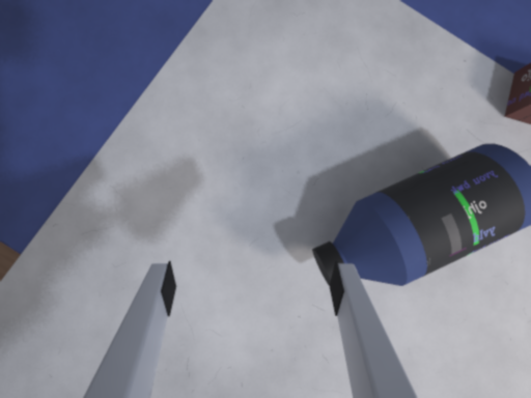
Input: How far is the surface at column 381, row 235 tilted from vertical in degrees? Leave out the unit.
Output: 52
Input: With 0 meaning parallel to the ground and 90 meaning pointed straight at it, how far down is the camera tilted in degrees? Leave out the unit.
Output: 84
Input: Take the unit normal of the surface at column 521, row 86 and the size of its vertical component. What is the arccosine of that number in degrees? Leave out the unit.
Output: 90
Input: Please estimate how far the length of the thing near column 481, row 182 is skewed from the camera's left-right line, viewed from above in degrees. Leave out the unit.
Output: 24
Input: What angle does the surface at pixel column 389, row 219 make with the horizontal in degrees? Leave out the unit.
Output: 28
